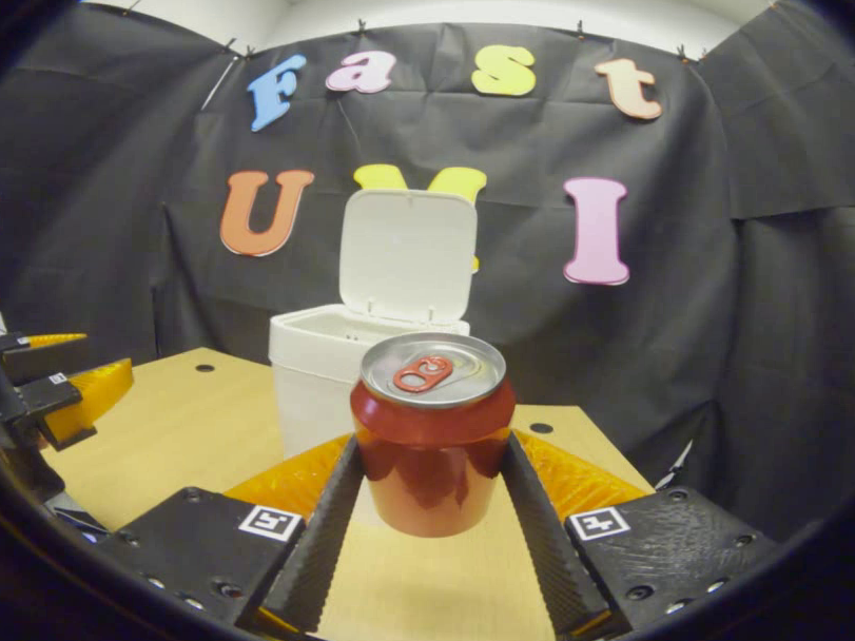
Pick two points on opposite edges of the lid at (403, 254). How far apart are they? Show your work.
Real size: about 19.6 cm
Opposite edges: (341, 248), (472, 262)
Size in the image = sqrt((472 - 341)^2 + (262 - 248)^2) = 132 px
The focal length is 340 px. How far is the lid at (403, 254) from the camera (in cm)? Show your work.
Distance from the camera = focal length * real size / size in the image = 340 * 19.6 / 132 = 50.5 cm
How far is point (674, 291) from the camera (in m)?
0.714
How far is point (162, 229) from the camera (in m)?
0.845
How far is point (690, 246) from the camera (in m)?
0.699
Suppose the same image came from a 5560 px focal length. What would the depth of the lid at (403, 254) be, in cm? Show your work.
Distance from the camera = focal length * real size / size in the image = 5560 * 19.6 / 132 = 825.6 cm
